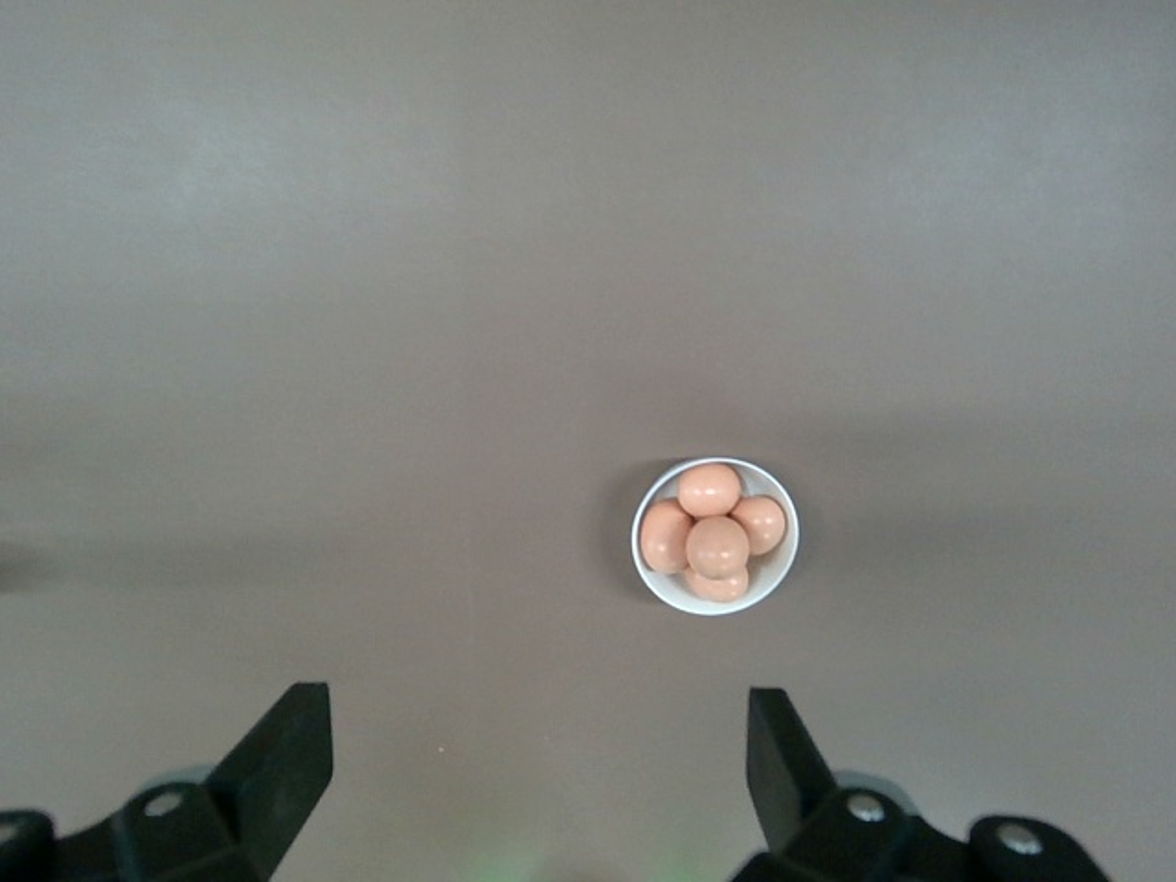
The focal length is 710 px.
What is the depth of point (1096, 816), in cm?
62.1
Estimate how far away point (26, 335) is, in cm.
50.7
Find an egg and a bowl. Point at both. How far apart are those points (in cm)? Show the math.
Egg: at (708, 487), depth ≈ 49.6 cm
Bowl: at (768, 568), depth ≈ 52.2 cm
Difference in the image plane ≈ 7.8 cm
Depth difference = 52.2 − 49.6 = 2.6 cm
Straight-line distance = √(difference in the image plane² + depth difference²) = √(7.8² + 2.6²) = 8.2 cm
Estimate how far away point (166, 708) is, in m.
0.577
